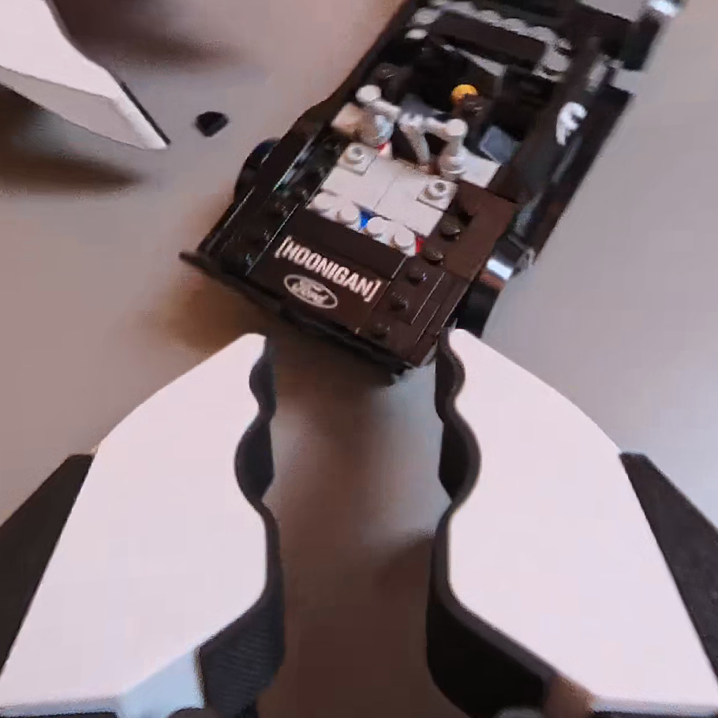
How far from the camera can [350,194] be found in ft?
0.533

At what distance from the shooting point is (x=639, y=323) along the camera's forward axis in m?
0.167

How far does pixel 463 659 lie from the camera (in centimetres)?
7.1

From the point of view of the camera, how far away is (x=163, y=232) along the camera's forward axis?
0.648ft

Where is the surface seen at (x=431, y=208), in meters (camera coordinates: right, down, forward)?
(0.017, -0.037, 0.158)

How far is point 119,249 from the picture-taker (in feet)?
0.647

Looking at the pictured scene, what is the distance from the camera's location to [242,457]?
9.4cm

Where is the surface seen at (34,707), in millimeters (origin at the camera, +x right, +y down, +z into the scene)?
(-32, 34, 61)

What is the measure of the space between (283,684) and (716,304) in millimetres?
144

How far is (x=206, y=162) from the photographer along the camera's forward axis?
0.206 m

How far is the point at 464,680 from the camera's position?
2.84 inches

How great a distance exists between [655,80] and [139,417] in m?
0.183

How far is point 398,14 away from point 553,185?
6.6 cm

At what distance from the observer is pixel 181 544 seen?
7.8 centimetres

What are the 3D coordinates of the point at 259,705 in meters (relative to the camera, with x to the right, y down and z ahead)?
(-0.023, 0.079, 0.143)
